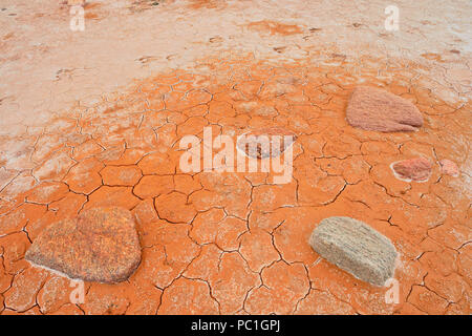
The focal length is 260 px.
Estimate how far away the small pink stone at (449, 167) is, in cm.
214.3
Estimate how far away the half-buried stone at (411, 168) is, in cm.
212.7
